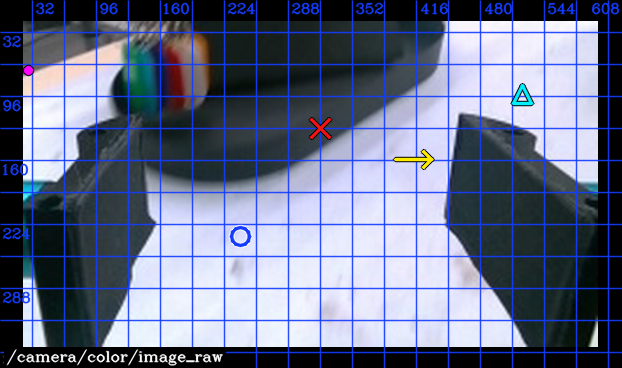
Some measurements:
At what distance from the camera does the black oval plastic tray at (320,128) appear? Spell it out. thirty-three centimetres
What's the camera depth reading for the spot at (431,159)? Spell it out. thirty-three centimetres
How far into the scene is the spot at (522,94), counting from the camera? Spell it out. forty centimetres
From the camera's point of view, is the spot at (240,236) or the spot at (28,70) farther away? the spot at (28,70)
